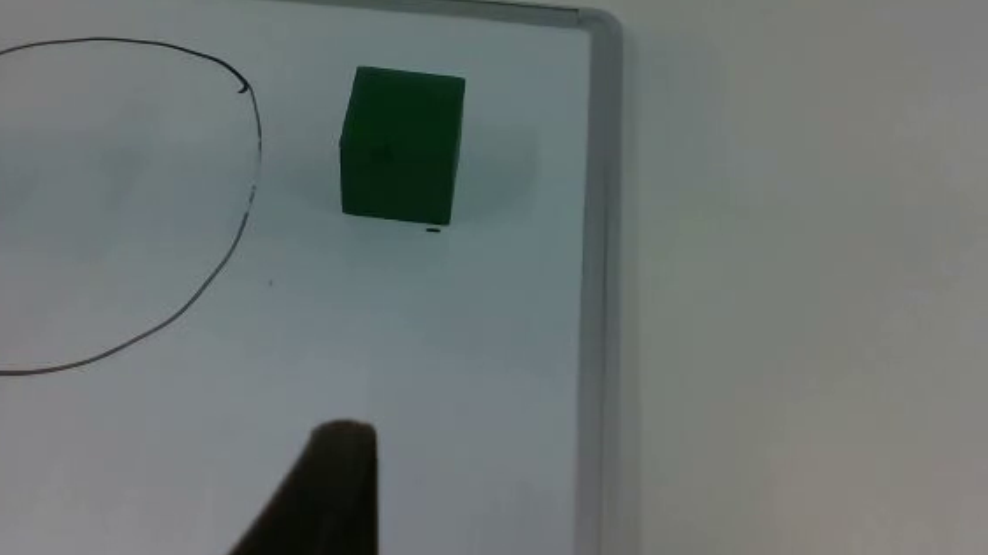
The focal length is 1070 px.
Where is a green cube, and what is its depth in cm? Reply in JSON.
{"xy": [400, 137], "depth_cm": 44.8}
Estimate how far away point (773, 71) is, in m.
0.554
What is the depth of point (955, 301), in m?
0.458
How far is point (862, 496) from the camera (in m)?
0.399
